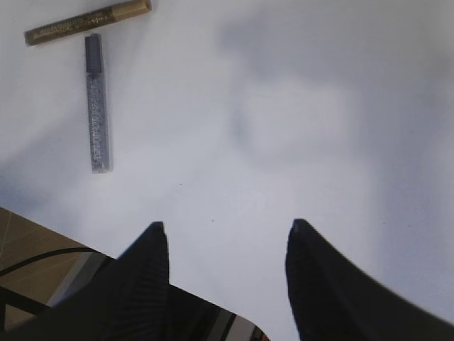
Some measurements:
Operator: What is the vertical displacement of the gold glue tube from the gripper axis in the gripper frame in mm? Roughly is fine. Use signs: + is up.
Robot: +58
Operator: How far in front of the end effector tip, along its axis, is the gold glue tube in mm? Roughly is fine.
Robot: 251
Operator: How far is the gold glue tube displaced sideways from the gripper fingers in mm? Roughly is fine. Count right as positive.
Robot: -104
